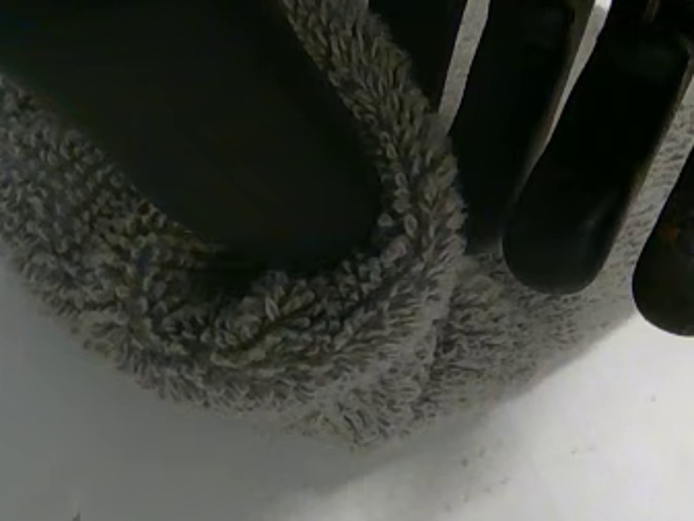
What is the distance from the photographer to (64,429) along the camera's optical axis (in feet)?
0.405

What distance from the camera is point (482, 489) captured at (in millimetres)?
164

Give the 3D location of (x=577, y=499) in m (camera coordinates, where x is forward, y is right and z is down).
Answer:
(0.179, 0.053, 0.055)

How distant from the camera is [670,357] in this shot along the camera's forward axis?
24.2 cm

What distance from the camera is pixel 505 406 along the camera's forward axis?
181 millimetres

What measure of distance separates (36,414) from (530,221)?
0.259 feet

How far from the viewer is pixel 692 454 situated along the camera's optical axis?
0.217 metres

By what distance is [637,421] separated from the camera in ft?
0.691

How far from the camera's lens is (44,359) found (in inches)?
5.03

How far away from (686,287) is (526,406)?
8.2 cm

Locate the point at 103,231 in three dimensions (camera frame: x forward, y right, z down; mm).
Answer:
(123, -35, -4)

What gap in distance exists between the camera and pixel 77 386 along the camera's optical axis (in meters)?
0.128

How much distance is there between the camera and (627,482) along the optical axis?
0.634 feet

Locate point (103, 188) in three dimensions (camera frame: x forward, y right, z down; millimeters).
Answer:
(125, -35, -10)
